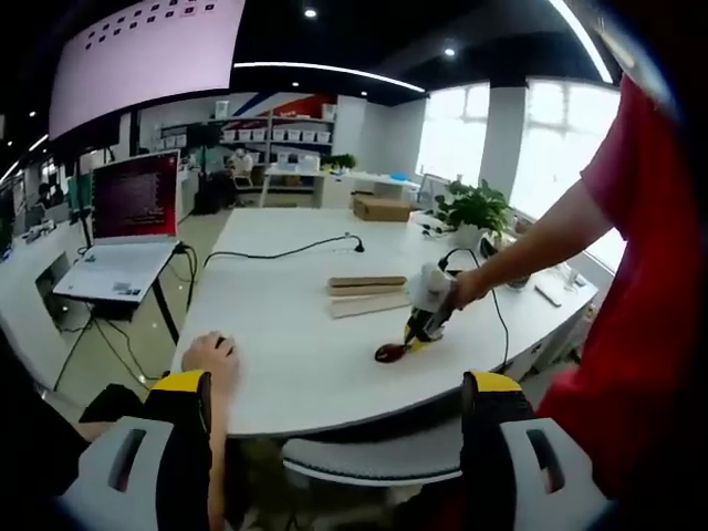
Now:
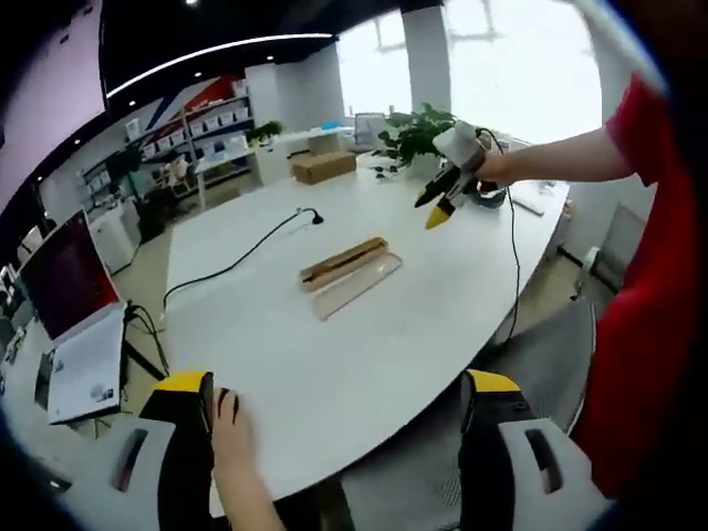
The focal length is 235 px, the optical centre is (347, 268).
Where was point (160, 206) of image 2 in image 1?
[222, 189]
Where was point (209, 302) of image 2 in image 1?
[245, 274]
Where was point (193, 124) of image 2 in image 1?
[276, 128]
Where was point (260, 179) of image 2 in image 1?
[320, 202]
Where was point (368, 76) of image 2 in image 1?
[447, 141]
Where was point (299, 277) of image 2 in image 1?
[329, 282]
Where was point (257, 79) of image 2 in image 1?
[346, 109]
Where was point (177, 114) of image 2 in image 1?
[265, 113]
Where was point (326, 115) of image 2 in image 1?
[399, 166]
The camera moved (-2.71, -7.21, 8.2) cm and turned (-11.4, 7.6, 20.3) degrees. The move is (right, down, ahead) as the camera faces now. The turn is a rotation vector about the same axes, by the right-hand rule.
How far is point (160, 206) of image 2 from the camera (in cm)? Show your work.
Same point in image 1: (222, 189)
Lens distortion: too large to triangulate
Depth by eye ≈ 315.2 cm
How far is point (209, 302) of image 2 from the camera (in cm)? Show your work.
Same point in image 1: (245, 274)
Lens distortion: too large to triangulate
Depth by eye ≈ 50.8 cm
